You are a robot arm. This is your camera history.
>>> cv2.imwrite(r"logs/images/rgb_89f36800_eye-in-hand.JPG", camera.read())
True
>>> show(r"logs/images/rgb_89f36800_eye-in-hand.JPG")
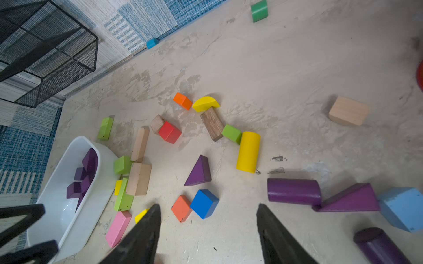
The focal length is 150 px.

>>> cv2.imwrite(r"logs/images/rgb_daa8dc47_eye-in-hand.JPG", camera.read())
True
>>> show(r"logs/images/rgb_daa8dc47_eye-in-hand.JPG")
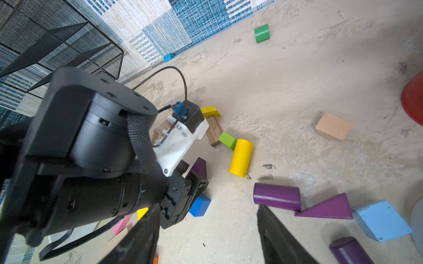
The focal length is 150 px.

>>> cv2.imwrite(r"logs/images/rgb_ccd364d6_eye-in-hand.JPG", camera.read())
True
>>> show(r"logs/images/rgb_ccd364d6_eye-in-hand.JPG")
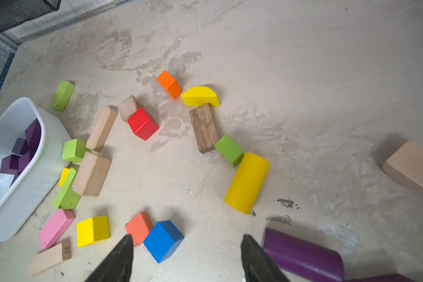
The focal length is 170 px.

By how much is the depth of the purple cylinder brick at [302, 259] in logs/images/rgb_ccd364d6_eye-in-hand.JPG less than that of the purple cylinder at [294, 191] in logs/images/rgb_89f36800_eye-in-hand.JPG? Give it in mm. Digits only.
42
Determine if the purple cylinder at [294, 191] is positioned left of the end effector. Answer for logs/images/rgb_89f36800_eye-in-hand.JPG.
No.
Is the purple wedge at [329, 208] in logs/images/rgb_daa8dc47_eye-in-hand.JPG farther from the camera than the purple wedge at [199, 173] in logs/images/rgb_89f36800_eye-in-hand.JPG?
No.
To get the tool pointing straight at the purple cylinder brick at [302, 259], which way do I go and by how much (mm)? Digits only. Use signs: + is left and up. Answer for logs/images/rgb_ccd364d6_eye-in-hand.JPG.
(-100, -59)
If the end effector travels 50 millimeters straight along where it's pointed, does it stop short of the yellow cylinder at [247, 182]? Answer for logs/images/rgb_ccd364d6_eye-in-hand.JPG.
Yes.
